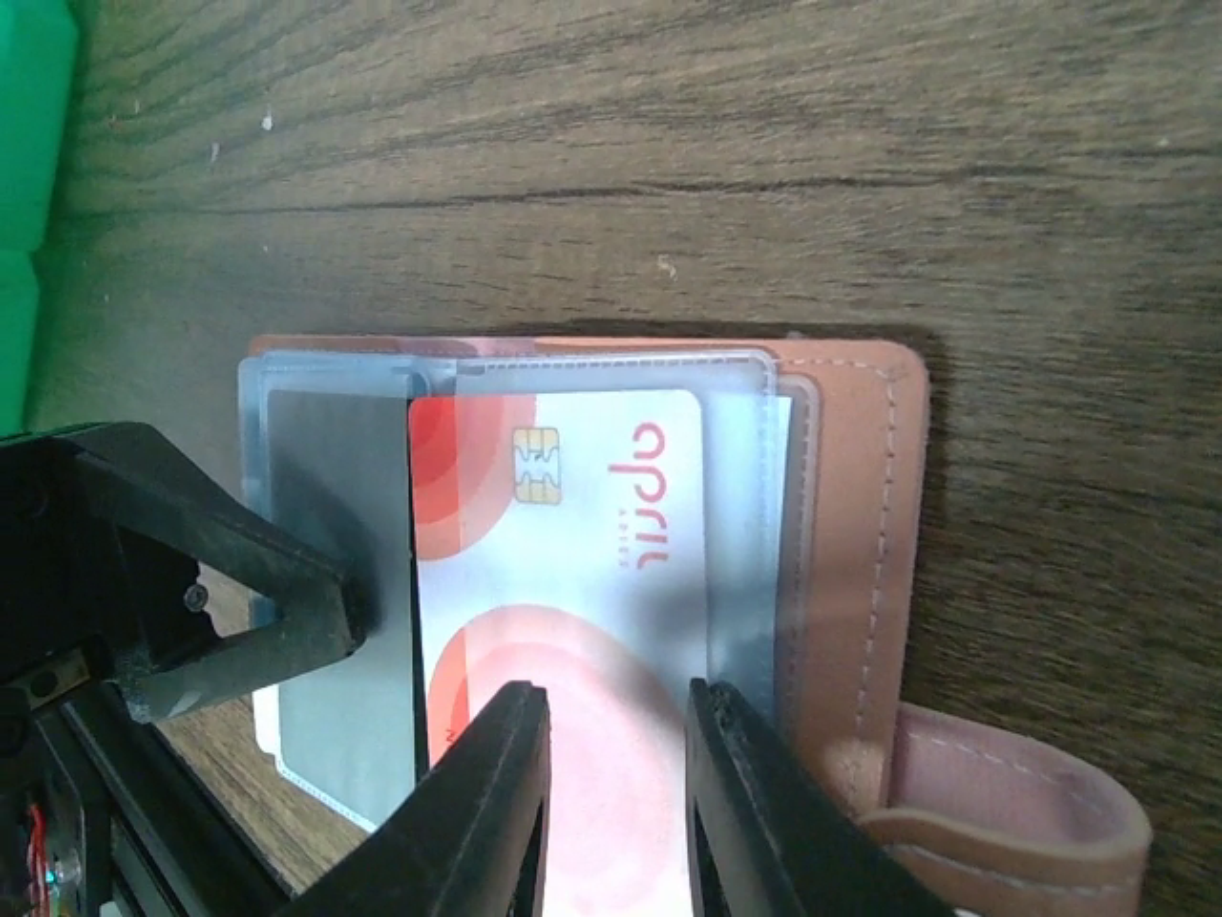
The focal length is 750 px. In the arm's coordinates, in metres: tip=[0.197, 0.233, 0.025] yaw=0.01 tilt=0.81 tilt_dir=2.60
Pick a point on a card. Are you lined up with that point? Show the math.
Card: pixel (558, 505)
Where the gripper would land if lowered straight down: (650, 713)
Offset right in the image ≈ -0.015 m
Offset up in the image ≈ 0.027 m
Image right, in the arm's axes = (cos(yaw), sin(yaw)) = (cos(0.01), sin(0.01)) = (1.000, 0.010)
Image up, in the arm's axes = (-sin(yaw), cos(yaw)) = (-0.010, 1.000)
Move = offset right × image right + offset up × image up = -0.015 × (1.000, 0.010) + 0.027 × (-0.010, 1.000) = (-0.015, 0.027) m
New position = tip + move = (0.197, 0.233) + (-0.015, 0.027) = (0.182, 0.260) m
Length of the move = √((-0.015)² + 0.027²) = 0.031 m
Lined up (within 0.02 m)? 0.031 ≥ 0.02, so no
